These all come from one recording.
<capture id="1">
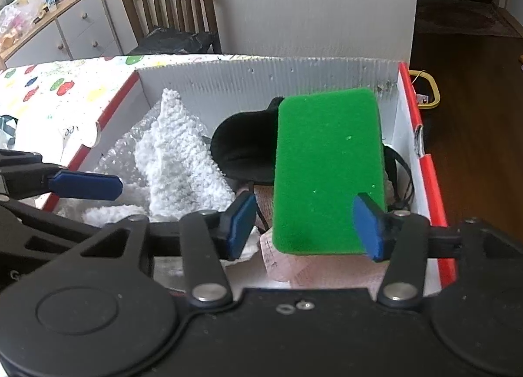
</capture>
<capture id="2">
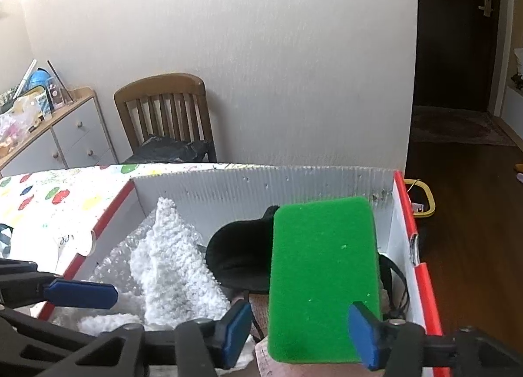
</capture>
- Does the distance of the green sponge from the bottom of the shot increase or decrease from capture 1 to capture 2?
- Decrease.
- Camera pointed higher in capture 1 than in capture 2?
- No.
